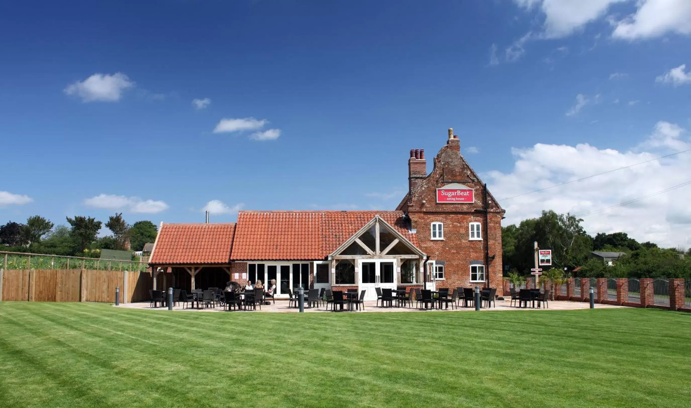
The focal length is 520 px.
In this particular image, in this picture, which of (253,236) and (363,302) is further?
(253,236)

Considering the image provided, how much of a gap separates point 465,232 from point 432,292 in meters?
9.06

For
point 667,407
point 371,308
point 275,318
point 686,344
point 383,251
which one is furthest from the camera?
point 383,251

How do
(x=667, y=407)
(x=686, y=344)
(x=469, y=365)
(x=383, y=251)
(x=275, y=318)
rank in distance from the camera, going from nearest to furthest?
(x=667, y=407)
(x=469, y=365)
(x=686, y=344)
(x=275, y=318)
(x=383, y=251)

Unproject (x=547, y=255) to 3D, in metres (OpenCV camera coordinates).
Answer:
(11.07, 2.83, 28.62)

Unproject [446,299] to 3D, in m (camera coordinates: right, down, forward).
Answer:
(4.21, 3.99, 21.70)

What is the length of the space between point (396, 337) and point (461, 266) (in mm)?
19866

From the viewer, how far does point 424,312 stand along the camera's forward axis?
65.9 ft

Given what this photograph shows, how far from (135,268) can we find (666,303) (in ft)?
106

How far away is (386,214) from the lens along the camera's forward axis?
109 feet

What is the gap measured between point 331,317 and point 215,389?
10467mm

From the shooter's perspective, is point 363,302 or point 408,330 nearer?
point 408,330

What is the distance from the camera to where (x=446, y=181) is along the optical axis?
32281 millimetres

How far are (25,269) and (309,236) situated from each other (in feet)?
50.1

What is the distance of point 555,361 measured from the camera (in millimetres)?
9828

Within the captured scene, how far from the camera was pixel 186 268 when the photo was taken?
100 feet

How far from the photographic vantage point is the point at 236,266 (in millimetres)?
29609

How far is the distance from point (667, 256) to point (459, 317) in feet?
153

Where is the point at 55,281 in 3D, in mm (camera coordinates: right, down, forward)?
(-14564, 3892, 26219)

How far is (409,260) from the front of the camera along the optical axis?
29.3m

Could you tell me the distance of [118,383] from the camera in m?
7.98

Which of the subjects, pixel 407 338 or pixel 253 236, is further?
pixel 253 236

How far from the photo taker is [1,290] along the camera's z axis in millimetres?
24812
